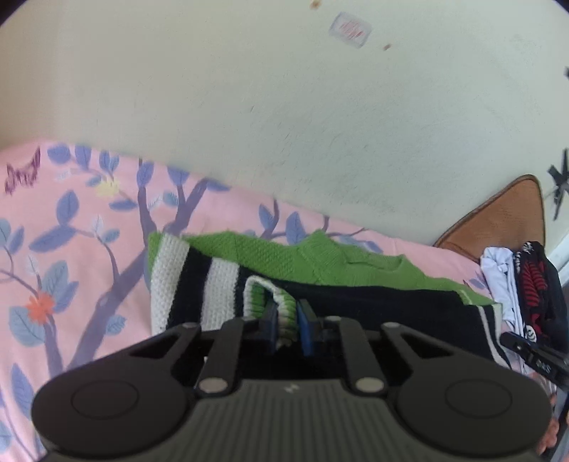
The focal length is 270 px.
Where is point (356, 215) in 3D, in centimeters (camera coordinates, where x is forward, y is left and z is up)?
(32.3, -8.0, 3.6)

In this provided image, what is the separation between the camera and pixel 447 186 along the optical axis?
29.8cm

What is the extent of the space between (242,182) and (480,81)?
298mm

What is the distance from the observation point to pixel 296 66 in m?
0.197

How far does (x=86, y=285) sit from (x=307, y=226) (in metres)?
0.220

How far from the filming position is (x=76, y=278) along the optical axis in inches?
5.68

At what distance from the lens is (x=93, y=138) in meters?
0.213

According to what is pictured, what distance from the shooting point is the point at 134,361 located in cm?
6.2

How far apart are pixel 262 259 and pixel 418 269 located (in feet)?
0.630

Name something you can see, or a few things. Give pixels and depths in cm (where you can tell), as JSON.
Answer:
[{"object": "sweater", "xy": [355, 302]}, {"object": "pink floral bedsheet", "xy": [71, 248], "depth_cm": 15.7}]

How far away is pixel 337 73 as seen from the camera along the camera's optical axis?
20.3 cm

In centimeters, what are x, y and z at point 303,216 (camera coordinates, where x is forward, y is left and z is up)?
(29.2, -1.3, 3.1)

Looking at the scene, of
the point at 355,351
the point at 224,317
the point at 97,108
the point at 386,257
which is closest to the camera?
the point at 355,351

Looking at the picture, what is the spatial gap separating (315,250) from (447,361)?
0.625 ft

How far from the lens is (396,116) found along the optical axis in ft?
0.764

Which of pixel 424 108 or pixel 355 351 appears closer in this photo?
pixel 355 351

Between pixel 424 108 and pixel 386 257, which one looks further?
pixel 386 257

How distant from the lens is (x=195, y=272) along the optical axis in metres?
0.169
